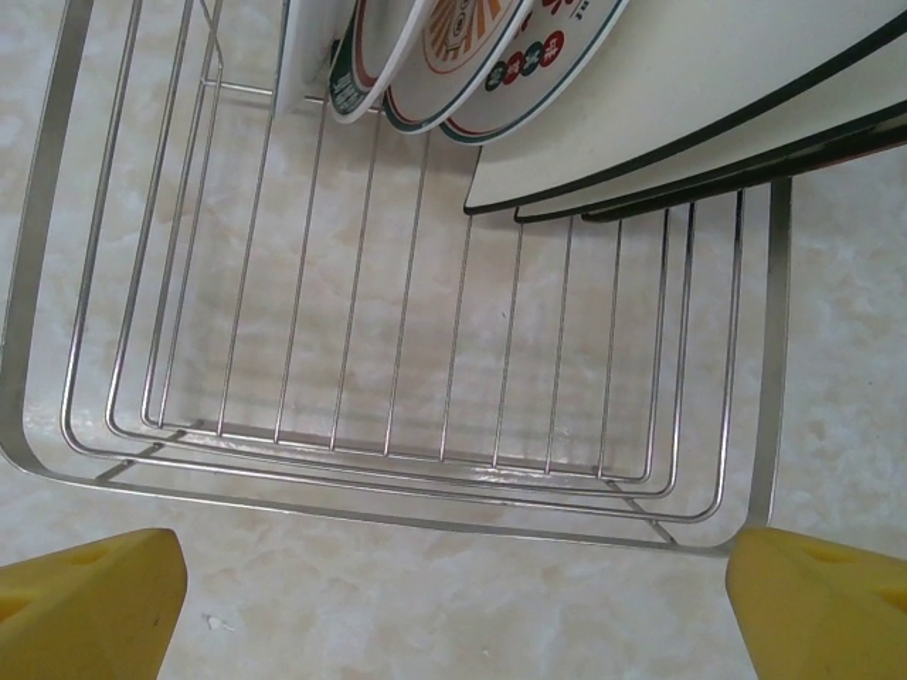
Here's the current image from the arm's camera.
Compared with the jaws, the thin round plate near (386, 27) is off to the left.
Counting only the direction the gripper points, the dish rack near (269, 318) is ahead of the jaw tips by 234 millimetres.
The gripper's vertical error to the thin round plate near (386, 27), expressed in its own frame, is 93 millimetres up.
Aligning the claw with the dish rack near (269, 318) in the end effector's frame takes 108 millimetres to the left and 55 millimetres down.
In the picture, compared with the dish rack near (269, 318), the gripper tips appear lower.
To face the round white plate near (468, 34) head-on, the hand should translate 7 millimetres to the right and 91 millimetres up.
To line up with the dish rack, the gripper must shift left.
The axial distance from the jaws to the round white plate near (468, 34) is 227 millimetres.
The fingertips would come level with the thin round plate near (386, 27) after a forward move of 210 millimetres.
